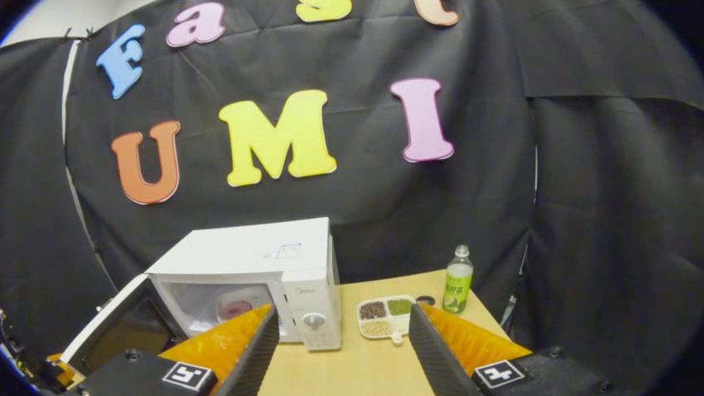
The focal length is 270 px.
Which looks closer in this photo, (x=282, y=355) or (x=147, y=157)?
(x=282, y=355)

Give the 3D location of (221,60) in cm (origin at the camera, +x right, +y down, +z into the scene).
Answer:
(-40.4, -50.4, 65.4)

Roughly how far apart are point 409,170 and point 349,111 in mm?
275

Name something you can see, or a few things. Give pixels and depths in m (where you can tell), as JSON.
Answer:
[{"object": "open door", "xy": [121, 329]}, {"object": "green-labelled bottle", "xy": [457, 280], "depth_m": 0.537}, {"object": "microwave", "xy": [265, 255], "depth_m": 0.516}, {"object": "sectioned snack tray", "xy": [385, 316], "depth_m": 0.605}]

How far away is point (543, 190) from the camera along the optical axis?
77.4 cm

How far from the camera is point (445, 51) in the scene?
697 millimetres

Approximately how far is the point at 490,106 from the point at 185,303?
112.7cm

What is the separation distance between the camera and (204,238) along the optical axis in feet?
2.10

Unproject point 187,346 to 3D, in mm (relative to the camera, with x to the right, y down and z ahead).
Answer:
(-68, 71, 78)

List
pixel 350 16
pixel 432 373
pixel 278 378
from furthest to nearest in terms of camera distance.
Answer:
pixel 350 16
pixel 278 378
pixel 432 373

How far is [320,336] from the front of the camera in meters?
0.47

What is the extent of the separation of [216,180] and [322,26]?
659 millimetres

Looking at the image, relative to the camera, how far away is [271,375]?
1.407 ft

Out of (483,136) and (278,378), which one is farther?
(483,136)

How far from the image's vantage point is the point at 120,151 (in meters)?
0.65

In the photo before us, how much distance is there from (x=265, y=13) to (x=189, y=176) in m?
0.67

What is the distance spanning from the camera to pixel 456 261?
54.4cm

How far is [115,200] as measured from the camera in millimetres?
697
